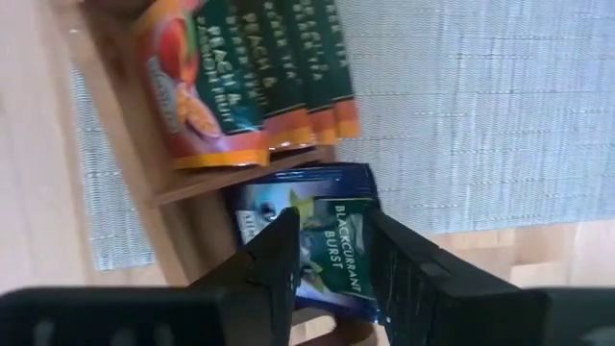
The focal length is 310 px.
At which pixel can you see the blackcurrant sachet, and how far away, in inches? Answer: 322,244, 4.5 in
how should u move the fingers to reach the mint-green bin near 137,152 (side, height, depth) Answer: Mint-green bin not found
